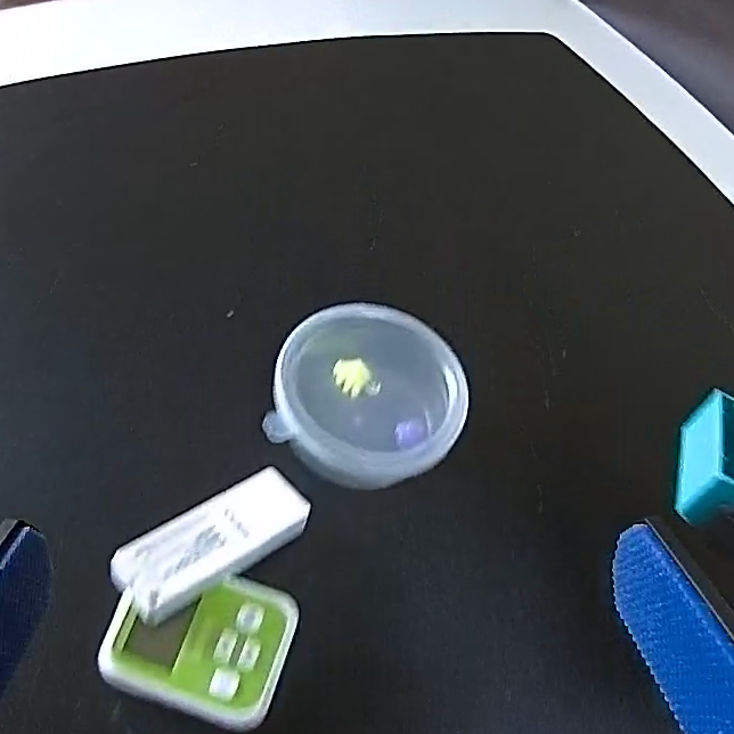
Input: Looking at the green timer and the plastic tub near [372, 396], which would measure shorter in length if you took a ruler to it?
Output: the green timer
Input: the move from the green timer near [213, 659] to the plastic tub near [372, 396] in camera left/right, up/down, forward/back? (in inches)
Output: right 1.7in; up 2.6in; forward 1.9in
